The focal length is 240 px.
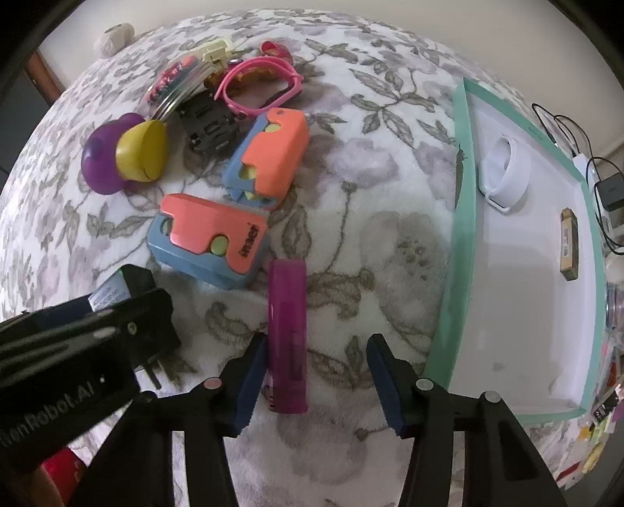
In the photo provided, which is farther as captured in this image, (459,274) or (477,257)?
(477,257)

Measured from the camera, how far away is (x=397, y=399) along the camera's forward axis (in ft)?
0.235

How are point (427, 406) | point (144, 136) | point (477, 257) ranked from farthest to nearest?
point (477, 257) → point (144, 136) → point (427, 406)

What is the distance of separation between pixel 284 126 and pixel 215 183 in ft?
0.190

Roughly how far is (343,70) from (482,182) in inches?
6.53

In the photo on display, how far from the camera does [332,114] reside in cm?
15.7

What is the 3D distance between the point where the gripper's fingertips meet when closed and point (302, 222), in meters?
0.068

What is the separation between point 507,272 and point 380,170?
0.120 m

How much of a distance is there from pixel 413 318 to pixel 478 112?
0.236 m

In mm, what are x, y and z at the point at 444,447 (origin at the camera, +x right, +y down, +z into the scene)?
(35, 47, 46)

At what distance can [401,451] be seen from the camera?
11.2cm

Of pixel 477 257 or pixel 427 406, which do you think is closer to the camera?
pixel 427 406

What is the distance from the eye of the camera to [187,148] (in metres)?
0.146

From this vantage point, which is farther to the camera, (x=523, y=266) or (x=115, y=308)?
(x=523, y=266)

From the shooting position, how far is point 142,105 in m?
0.134

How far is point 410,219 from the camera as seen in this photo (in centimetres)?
14.1

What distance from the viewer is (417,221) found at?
14.1 cm

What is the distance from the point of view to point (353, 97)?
0.533ft

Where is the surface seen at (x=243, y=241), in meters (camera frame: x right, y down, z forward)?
(-0.036, -0.016, 0.113)

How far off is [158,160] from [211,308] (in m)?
0.113

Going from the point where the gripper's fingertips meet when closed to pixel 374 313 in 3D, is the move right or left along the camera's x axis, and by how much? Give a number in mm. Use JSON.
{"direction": "right", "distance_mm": 31}

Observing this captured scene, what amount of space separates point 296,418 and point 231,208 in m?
0.120

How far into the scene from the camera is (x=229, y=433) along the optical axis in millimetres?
61

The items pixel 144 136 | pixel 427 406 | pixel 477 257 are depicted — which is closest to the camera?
pixel 427 406

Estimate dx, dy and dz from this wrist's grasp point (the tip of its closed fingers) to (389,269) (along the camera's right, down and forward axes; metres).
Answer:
(0.041, -0.039, 0.005)

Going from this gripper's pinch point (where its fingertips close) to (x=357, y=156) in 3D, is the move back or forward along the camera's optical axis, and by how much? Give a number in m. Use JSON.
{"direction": "forward", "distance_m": 0.020}

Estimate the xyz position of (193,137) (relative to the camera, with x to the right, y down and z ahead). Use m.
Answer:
(-0.082, -0.091, 0.126)
